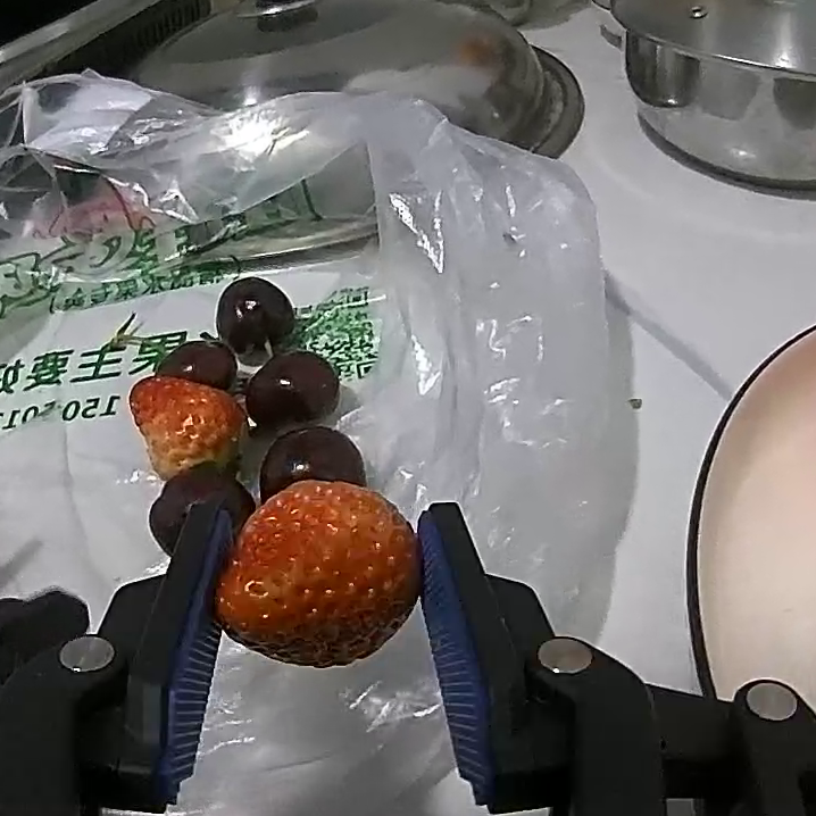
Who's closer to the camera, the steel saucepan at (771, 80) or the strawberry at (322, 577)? I'd say the strawberry.
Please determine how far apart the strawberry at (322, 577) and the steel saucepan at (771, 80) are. Around 0.269 m.
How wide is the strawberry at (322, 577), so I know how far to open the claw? About 0.029 m across.
